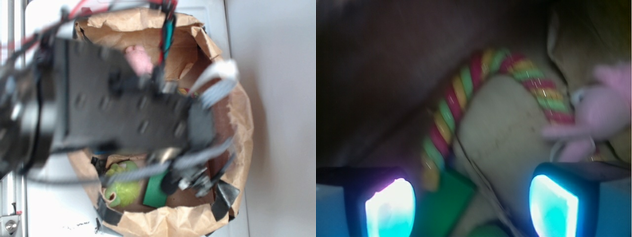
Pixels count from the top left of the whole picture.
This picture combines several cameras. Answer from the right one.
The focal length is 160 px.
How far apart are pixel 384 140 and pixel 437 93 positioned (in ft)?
0.19

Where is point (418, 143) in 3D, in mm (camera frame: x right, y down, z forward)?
(-37, 18, 125)

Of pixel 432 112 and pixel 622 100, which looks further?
pixel 432 112

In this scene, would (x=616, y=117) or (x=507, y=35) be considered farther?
(x=507, y=35)

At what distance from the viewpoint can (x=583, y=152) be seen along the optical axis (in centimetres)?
9.9

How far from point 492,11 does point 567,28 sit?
0.199 ft

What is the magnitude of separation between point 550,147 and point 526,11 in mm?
110

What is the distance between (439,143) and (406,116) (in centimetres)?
3.8

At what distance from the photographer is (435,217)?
11.1 centimetres

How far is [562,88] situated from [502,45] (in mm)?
57

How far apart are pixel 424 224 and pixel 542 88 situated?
12.9 cm

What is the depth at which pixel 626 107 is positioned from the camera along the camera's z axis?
8.8 centimetres

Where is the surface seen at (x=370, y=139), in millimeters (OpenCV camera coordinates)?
(-79, 16, 131)

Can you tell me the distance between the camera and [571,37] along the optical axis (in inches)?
4.69

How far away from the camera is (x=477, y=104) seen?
13.1 cm

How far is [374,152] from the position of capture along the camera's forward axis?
0.428ft

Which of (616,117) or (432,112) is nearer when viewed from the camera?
(616,117)

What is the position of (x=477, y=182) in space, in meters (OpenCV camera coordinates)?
(0.009, 0.046, 0.119)

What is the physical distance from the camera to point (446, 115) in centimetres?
12.0

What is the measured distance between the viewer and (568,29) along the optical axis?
4.71 inches

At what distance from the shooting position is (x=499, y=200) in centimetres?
11.5
